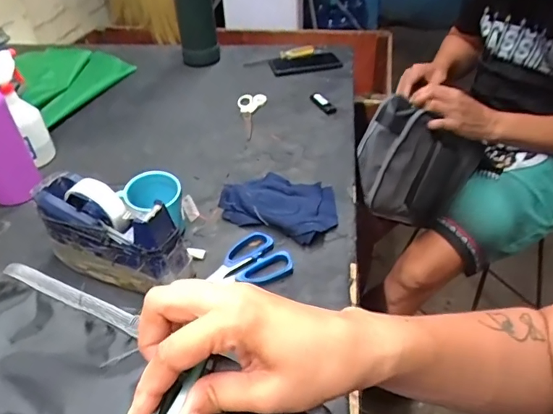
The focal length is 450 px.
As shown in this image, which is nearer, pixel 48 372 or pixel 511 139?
pixel 48 372

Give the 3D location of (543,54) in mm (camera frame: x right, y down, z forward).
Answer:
(531, -303, 902)

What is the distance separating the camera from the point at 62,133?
2.842 ft

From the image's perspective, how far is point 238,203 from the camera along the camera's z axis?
2.202 ft

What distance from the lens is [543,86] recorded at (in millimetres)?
881

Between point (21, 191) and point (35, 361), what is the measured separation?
54.3cm

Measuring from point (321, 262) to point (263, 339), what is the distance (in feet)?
1.282

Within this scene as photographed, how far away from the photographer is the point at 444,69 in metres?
1.017

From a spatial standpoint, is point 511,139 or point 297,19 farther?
point 297,19

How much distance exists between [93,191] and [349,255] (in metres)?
0.340

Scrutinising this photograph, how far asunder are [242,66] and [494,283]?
1124 mm

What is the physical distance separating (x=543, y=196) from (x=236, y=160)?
0.631 meters

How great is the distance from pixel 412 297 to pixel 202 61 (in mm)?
737

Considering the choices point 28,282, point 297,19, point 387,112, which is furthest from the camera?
point 297,19

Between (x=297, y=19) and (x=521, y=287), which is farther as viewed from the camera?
(x=297, y=19)

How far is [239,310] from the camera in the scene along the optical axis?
22.1 centimetres

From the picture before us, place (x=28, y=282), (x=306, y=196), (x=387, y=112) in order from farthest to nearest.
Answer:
(x=387, y=112), (x=306, y=196), (x=28, y=282)

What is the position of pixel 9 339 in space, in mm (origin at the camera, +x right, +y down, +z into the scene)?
(-167, 83, 285)

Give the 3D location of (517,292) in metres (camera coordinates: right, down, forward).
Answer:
(0.849, 0.302, 1.594)

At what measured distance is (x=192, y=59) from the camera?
1.111 metres

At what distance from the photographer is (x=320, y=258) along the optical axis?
0.607 m

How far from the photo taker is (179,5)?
1.016 m

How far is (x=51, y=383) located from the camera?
0.263m
